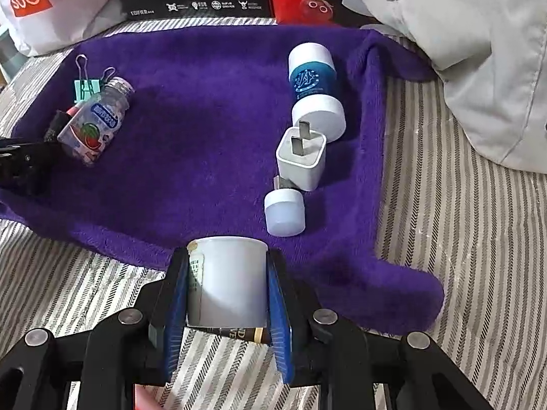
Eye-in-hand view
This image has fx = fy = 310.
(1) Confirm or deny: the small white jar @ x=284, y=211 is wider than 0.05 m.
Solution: nope
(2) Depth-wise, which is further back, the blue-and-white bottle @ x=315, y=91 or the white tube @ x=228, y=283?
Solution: the blue-and-white bottle
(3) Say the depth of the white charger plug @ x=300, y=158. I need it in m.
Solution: 0.178 m
